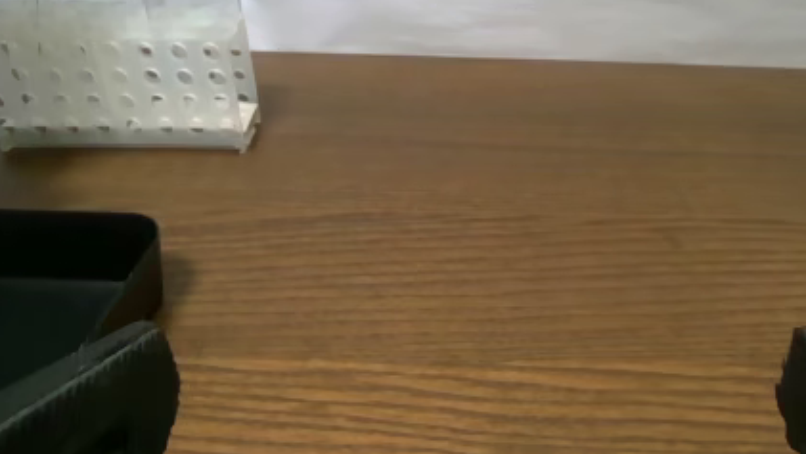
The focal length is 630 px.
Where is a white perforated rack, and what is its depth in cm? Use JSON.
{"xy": [106, 79], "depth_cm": 43.1}
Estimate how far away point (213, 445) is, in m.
0.264
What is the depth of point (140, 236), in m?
0.326
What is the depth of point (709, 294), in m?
0.354
